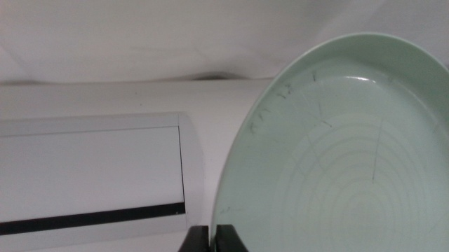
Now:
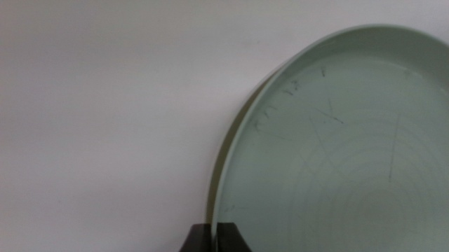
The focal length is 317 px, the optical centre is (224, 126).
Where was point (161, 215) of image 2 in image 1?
out of view
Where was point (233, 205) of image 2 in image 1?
moved
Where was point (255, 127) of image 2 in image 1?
moved
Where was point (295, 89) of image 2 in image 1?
moved
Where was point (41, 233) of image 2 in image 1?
out of view
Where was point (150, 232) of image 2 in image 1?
out of view
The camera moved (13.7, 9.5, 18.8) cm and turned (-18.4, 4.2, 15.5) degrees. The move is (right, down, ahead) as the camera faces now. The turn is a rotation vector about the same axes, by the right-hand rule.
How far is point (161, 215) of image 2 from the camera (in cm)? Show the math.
In image 1: out of view, so can't triangulate
Estimated depth: about 15.2 cm
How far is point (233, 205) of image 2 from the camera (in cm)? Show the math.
In image 1: it moved, so can't triangulate
Estimated depth: about 13.0 cm
